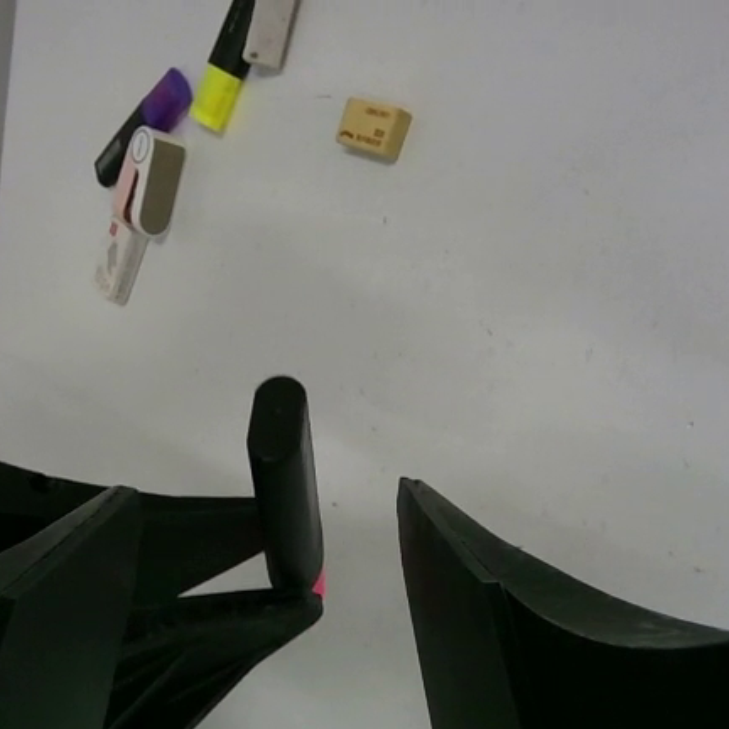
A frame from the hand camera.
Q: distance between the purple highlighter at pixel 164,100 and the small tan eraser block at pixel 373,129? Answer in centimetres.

About 17.0 centimetres

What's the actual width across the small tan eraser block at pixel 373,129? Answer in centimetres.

About 2.4 centimetres

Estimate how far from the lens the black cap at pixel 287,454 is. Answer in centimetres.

About 14.5 centimetres

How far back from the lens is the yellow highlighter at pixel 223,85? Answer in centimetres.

About 38.4 centimetres

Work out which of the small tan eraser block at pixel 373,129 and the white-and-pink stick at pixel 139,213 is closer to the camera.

The small tan eraser block

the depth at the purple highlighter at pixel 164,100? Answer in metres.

About 0.419 metres

